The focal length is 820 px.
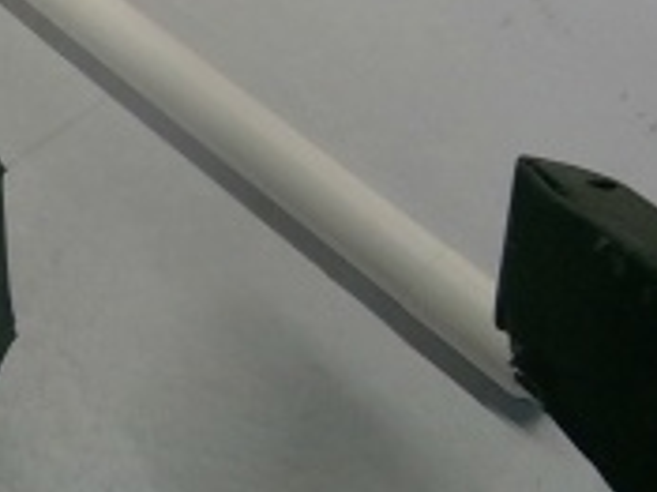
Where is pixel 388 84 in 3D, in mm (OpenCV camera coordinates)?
(12, -34, 174)

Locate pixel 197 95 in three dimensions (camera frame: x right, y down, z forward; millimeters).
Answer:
(-25, -28, 151)

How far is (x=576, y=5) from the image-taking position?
19.7 cm

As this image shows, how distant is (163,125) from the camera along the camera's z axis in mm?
156

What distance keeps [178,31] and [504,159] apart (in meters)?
0.072

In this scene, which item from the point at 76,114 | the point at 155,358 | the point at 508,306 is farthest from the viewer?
the point at 76,114

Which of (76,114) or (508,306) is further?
(76,114)

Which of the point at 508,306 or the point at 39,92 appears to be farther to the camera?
the point at 39,92

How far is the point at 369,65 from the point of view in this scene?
17.5 cm

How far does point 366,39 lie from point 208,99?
45 millimetres

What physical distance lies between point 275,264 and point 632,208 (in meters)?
0.070

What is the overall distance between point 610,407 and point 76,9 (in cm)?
12.2

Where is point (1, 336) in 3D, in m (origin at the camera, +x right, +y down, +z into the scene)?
(-0.038, 0.011, 0.092)

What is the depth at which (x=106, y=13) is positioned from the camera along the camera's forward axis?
0.511 feet

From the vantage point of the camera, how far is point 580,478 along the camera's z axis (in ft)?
0.453

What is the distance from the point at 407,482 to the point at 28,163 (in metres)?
0.085

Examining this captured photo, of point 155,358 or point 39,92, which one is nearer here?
point 155,358

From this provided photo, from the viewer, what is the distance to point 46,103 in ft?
0.502

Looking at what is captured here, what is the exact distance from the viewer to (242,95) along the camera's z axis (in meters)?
0.153

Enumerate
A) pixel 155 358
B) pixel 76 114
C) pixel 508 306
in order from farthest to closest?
pixel 76 114 → pixel 155 358 → pixel 508 306

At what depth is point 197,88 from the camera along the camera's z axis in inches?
5.94

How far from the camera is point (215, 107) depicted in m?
0.150

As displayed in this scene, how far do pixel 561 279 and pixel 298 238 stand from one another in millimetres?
65
